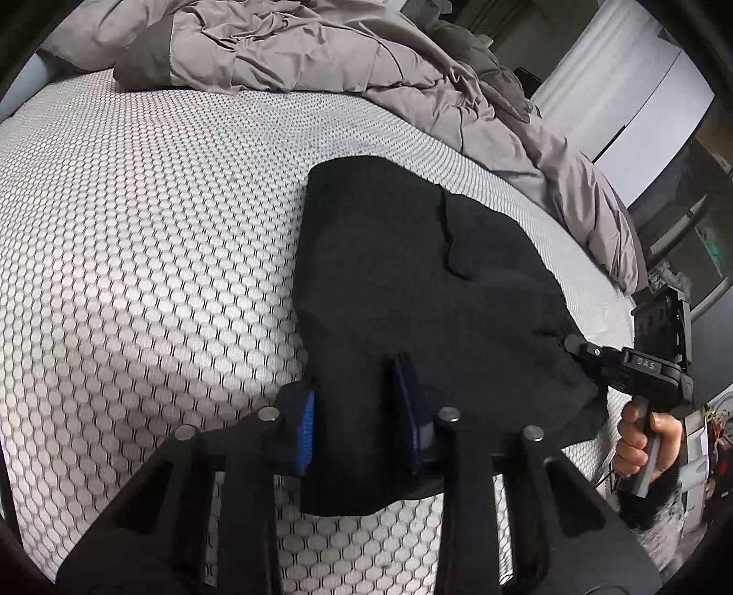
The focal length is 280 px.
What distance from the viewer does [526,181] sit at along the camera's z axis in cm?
63.4

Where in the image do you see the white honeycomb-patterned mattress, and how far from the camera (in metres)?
[137,251], 0.126 metres

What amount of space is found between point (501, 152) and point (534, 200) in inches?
7.51

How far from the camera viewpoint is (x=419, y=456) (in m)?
0.07

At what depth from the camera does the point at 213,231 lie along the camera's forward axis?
0.16 metres

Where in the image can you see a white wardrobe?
(641, 92)

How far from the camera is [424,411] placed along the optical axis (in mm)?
81

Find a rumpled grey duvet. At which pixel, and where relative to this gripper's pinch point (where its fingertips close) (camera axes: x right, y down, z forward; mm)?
(320, 59), offset (-73, -466, 263)

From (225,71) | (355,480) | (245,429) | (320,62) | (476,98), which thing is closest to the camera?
(245,429)

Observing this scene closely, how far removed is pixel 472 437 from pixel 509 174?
75.6 centimetres

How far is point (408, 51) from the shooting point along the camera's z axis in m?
0.47

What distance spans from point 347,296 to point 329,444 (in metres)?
0.07

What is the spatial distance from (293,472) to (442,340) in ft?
0.34

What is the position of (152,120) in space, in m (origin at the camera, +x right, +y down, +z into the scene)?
(-0.214, -0.175, 0.192)

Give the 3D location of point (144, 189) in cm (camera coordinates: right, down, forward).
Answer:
(-15.6, -7.2, 15.0)

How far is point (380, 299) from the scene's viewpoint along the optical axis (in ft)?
0.49

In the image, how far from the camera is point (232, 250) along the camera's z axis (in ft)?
0.53

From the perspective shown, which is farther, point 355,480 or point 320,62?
point 320,62

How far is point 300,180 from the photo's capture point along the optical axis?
231 millimetres

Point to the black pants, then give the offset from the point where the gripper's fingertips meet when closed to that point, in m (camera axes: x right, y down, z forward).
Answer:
[403,274], offset (0.025, -0.043, 0.031)

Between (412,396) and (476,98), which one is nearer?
(412,396)
